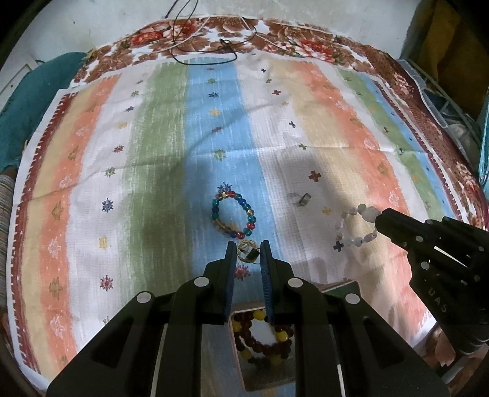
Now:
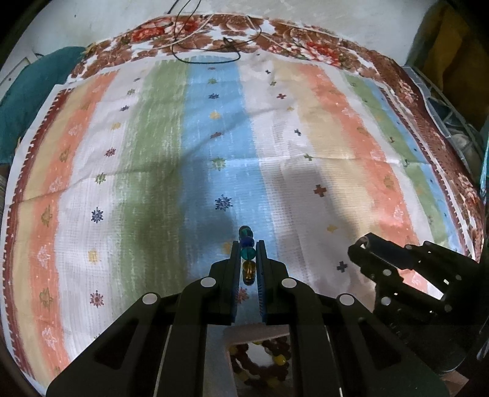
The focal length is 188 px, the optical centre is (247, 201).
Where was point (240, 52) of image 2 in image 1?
[237, 53]
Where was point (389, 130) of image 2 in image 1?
[383, 121]
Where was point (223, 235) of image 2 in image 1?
[226, 219]
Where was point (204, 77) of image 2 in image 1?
[203, 77]
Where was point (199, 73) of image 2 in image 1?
[198, 74]
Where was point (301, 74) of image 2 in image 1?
[296, 70]
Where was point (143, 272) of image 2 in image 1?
[152, 255]
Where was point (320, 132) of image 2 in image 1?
[314, 124]
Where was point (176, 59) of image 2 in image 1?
[176, 61]
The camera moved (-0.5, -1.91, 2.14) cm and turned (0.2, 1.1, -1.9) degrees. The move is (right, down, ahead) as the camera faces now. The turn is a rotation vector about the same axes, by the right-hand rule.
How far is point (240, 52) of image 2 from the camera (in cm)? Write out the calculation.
Same point in image 1: (237, 53)
Lens distortion: too large to triangulate
Depth ~ 43.7 cm
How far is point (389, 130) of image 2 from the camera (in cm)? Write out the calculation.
Same point in image 1: (383, 121)
Lens distortion: too large to triangulate
Depth ~ 40.3 cm
